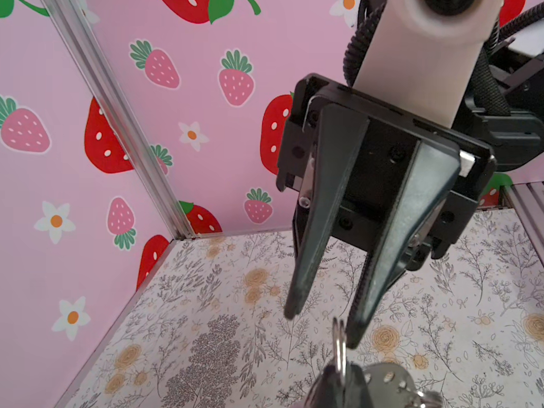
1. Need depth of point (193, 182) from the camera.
From the lens, point (193, 182) is about 32.1 inches away.
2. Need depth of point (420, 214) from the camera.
From the lens, point (420, 214) is about 4.8 inches away.
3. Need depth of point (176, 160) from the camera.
From the lens, point (176, 160) is about 31.2 inches away.
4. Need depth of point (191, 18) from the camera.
From the lens, point (191, 18) is about 24.0 inches away.
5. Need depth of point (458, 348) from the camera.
From the lens, point (458, 348) is about 16.5 inches away.
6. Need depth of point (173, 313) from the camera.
From the lens, point (173, 313) is about 25.9 inches away.
